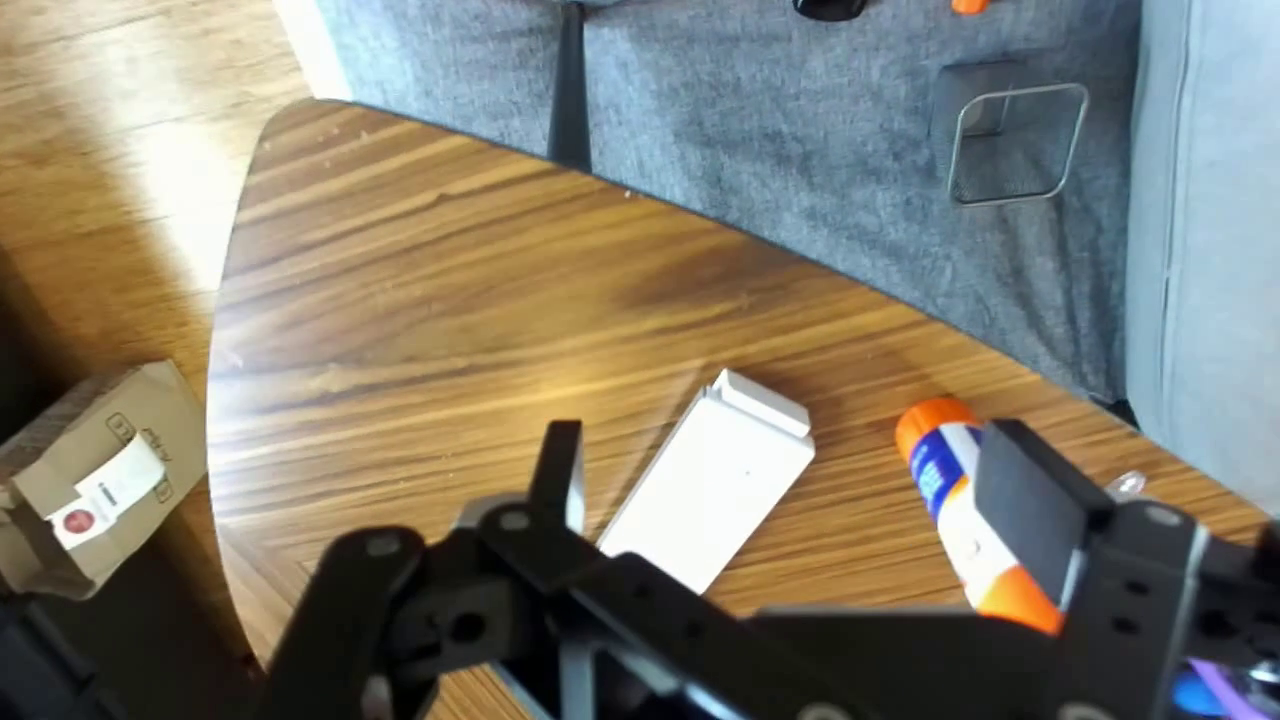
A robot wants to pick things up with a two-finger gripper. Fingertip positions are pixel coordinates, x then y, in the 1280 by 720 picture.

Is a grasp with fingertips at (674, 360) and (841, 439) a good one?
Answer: No

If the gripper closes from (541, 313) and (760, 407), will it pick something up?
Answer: No

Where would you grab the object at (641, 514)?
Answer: [[629, 431], [789, 504]]

